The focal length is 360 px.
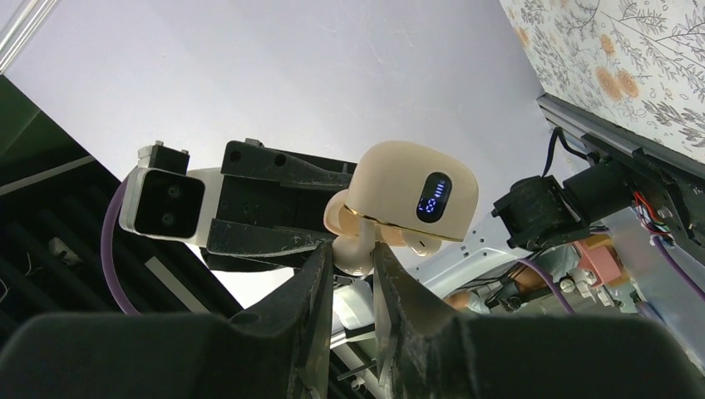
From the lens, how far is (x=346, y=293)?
1.552ft

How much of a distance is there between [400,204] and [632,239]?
659 mm

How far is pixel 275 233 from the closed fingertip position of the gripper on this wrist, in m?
0.072

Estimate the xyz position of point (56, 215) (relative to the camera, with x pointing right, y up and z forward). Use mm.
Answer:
(-1501, -61, 1785)

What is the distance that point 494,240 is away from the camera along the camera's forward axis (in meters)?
0.466

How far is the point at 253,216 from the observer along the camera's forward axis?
0.234 m

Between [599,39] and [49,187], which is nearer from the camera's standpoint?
[599,39]

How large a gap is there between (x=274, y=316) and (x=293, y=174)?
14.2 cm

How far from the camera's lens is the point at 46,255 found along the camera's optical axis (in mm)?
1619

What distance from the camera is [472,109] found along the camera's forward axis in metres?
0.726

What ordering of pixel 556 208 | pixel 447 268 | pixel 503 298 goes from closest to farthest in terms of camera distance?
pixel 556 208 < pixel 447 268 < pixel 503 298

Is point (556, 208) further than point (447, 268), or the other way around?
point (447, 268)

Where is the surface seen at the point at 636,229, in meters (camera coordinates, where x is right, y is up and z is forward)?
(0.424, -0.040, 0.538)

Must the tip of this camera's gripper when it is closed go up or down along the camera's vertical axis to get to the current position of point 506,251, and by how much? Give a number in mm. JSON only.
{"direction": "down", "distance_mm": 43}

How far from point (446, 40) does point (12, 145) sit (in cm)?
193.5

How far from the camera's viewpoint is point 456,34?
2.199 feet

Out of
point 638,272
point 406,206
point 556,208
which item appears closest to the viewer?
point 406,206

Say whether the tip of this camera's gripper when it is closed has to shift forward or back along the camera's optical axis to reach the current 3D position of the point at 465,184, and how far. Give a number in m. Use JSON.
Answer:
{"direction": "back", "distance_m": 0.021}

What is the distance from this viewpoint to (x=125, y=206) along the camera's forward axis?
0.723 feet

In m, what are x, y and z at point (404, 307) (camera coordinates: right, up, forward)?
(0.011, -0.023, 0.078)

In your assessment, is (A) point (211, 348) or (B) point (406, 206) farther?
(B) point (406, 206)

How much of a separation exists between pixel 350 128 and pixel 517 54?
35.3 cm

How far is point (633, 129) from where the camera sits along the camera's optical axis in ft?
1.172

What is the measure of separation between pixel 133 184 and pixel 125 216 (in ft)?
0.065

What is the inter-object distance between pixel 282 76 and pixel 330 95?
0.350 feet

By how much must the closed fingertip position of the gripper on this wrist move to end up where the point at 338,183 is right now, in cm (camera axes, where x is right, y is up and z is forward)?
(-0.8, 2.9, 3.5)

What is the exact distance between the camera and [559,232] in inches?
16.85
